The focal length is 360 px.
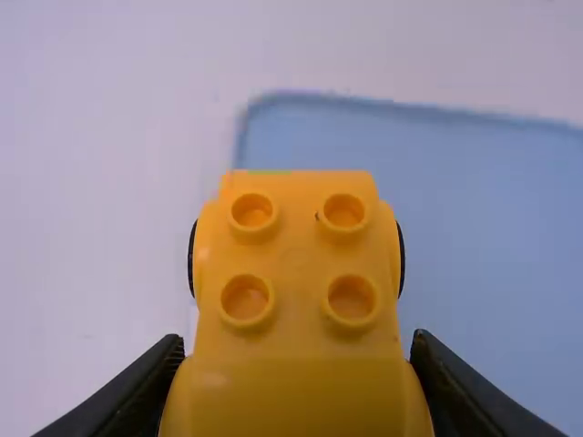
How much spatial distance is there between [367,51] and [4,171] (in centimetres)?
27.4

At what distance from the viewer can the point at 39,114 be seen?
240 mm

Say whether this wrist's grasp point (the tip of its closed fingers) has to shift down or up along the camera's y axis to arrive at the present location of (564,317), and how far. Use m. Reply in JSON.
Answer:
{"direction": "down", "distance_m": 0.023}

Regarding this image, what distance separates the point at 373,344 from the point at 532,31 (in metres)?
0.377

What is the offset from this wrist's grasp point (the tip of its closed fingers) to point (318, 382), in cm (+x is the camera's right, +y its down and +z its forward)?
(0.4, -0.7, -3.2)

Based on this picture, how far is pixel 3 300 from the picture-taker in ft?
0.648

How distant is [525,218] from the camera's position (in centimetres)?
24.4

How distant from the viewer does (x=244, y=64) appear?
0.272 meters

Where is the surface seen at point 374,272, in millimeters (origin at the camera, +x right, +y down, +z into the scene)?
(17, 10, 72)

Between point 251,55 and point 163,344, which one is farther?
point 251,55

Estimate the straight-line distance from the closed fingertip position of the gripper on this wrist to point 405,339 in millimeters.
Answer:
133

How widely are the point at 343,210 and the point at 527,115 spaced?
11.07 inches

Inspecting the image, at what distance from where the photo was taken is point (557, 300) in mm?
221

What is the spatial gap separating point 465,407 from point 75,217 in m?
0.228

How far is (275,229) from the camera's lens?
75 mm

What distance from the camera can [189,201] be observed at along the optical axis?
229 mm

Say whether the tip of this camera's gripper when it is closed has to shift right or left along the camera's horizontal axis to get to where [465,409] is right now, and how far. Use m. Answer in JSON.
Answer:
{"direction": "right", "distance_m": 0.030}

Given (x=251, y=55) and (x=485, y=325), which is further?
(x=251, y=55)

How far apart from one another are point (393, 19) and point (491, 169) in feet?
0.513

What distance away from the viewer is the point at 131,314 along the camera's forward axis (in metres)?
0.202

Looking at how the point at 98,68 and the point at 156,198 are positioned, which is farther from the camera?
the point at 98,68

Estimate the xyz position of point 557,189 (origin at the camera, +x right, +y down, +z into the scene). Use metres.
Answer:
(0.191, -0.024, 0.255)

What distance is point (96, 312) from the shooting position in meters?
0.200

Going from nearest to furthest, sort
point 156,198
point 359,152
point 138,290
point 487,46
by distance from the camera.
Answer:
point 138,290 < point 156,198 < point 359,152 < point 487,46

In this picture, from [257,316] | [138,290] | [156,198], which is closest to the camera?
[257,316]

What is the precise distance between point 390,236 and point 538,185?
0.237 metres

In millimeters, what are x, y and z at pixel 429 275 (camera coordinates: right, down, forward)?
(85, 33, 222)
